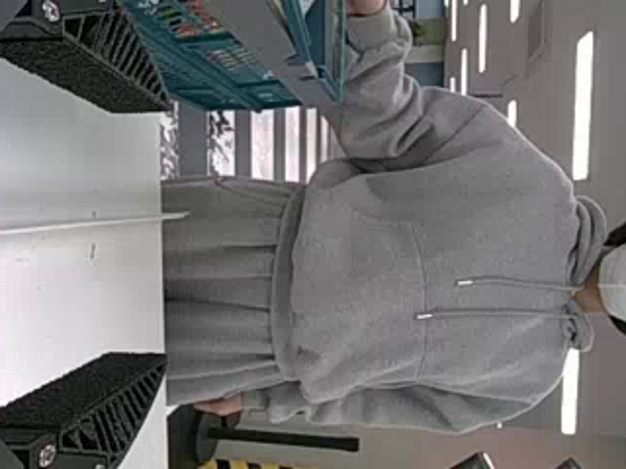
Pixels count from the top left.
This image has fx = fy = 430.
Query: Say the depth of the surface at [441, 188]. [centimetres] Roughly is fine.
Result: 64
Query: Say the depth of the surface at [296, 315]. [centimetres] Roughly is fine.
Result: 60
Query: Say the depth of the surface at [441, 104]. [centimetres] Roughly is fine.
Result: 68
